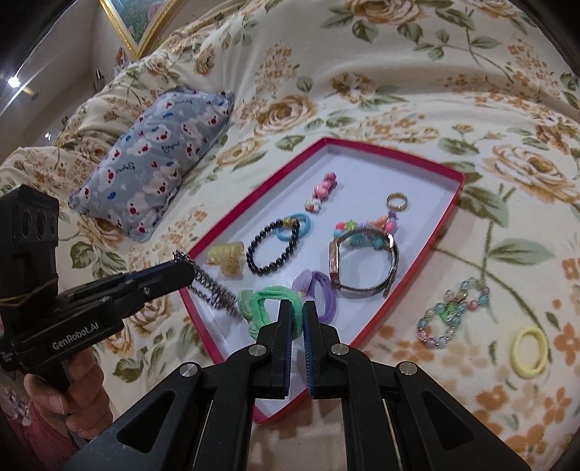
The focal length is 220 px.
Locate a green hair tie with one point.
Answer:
(268,304)

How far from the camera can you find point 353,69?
362mm

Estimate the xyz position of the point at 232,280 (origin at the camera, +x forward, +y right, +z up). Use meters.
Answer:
(0.240, -0.068, -0.035)

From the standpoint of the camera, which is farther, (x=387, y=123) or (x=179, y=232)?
(x=179, y=232)

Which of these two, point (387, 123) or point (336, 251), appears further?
point (387, 123)

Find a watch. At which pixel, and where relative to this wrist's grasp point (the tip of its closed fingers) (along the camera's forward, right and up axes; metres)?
(362, 264), offset (0.062, 0.059, 0.023)

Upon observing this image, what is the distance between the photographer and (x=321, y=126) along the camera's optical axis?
42.3 cm

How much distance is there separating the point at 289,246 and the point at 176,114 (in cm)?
60.6

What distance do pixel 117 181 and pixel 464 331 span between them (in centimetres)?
70.9

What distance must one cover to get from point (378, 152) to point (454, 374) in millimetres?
255

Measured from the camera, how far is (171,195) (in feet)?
1.816

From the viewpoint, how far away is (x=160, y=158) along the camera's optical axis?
0.496m

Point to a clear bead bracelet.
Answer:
[450, 311]

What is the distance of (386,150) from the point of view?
0.240 metres

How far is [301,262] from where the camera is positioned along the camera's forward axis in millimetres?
220

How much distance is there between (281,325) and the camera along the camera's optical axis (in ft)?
0.312

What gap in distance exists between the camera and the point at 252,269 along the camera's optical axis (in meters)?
0.234

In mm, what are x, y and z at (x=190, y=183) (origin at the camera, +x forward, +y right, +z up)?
(567, -294, 186)

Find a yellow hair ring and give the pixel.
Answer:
(529,351)

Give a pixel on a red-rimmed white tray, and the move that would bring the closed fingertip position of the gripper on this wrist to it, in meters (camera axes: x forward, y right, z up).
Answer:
[409, 159], offset (0.092, 0.134, 0.140)

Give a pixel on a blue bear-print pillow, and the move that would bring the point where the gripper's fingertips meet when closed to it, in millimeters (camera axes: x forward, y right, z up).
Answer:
(156, 141), offset (357, -388, 336)

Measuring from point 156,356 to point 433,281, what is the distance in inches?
12.59

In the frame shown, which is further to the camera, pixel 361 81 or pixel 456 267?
pixel 361 81
